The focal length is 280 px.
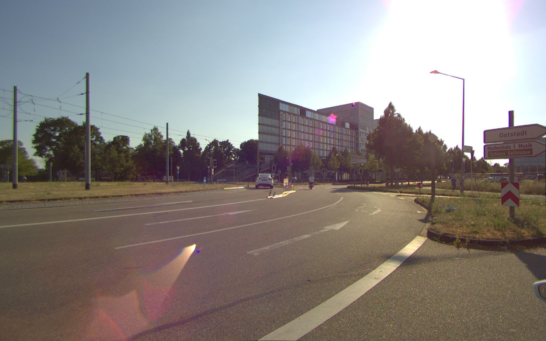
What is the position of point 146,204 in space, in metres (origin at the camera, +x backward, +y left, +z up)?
(-12.11, 5.58, -1.34)

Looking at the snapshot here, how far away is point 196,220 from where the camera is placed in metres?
8.52

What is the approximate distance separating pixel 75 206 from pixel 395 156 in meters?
47.6

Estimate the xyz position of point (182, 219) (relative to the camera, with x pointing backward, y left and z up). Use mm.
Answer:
(-8495, 2799, -1378)

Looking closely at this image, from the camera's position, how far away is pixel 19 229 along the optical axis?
6.99 m

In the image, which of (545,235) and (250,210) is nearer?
(545,235)

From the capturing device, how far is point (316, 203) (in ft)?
44.8

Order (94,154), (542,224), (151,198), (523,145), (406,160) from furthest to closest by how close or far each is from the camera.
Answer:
(94,154) > (406,160) > (151,198) > (523,145) > (542,224)

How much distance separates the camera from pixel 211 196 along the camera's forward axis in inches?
637

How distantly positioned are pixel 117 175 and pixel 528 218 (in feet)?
287

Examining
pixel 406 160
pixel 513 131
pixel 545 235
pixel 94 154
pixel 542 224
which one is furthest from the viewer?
pixel 94 154

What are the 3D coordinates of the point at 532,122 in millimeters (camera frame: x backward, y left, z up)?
(-8594, -7910, 1477)

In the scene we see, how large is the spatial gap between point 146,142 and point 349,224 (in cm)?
6699

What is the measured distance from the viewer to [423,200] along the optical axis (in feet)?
47.7

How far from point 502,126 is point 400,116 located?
45887 millimetres

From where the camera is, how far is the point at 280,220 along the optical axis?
860cm

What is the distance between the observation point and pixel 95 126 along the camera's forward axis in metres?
77.5

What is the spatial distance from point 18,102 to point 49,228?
25.4m

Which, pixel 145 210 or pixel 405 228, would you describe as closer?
pixel 405 228

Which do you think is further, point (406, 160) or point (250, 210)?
point (406, 160)

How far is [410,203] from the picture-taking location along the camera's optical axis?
1442cm

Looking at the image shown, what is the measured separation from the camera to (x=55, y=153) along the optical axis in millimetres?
73927

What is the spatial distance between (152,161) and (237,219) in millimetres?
62274
